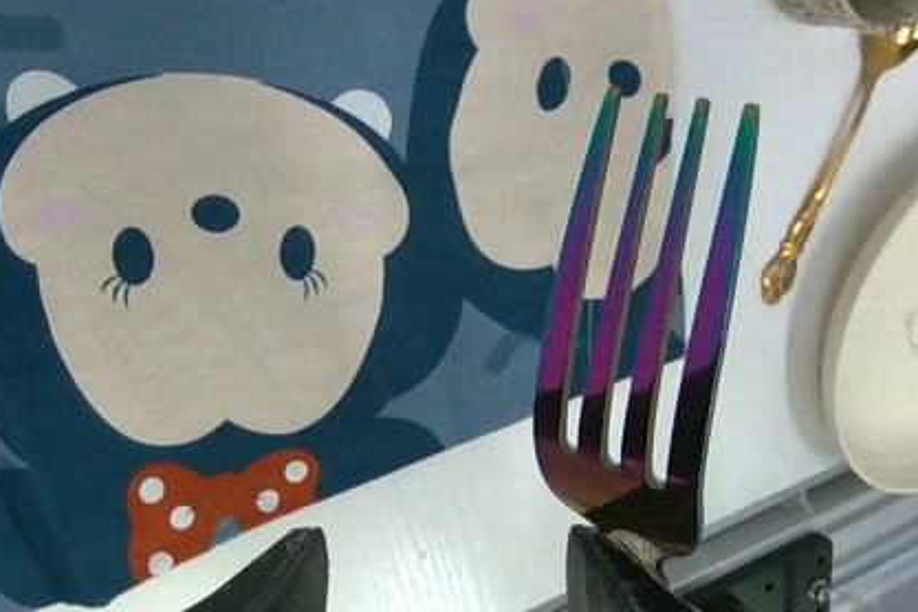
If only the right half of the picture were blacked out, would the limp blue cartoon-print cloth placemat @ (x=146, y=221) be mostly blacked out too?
no
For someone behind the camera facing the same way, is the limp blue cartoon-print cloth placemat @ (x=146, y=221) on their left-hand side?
yes
